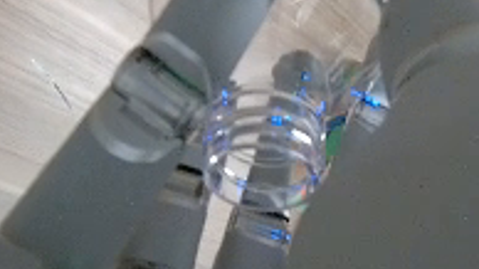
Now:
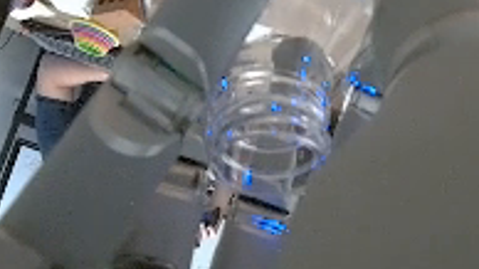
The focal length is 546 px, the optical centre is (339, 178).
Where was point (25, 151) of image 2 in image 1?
out of view
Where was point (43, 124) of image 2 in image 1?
out of view
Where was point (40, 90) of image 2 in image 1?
out of view
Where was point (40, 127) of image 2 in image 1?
out of view
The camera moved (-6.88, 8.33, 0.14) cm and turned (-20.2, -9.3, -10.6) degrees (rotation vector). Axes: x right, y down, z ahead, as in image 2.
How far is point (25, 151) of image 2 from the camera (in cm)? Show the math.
Match in image 1: out of view, so can't triangulate
Estimated depth ≈ 191.6 cm
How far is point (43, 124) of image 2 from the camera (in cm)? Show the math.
Match in image 1: out of view, so can't triangulate
Estimated depth ≈ 167.8 cm
